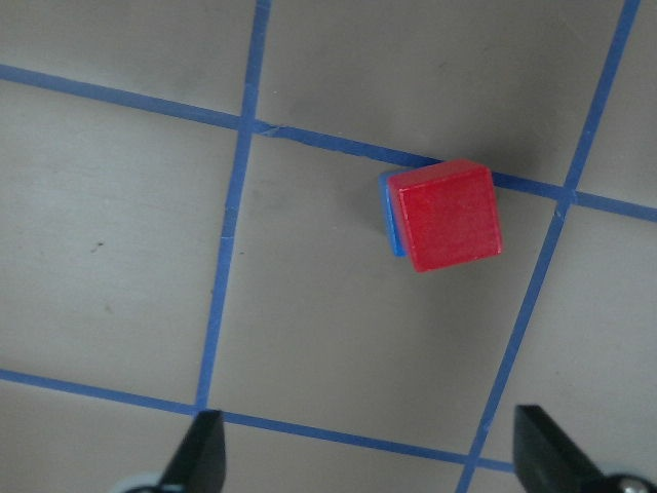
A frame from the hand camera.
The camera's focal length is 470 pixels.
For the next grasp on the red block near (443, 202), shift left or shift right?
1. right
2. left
1

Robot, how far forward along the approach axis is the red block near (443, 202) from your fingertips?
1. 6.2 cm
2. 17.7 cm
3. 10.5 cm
3

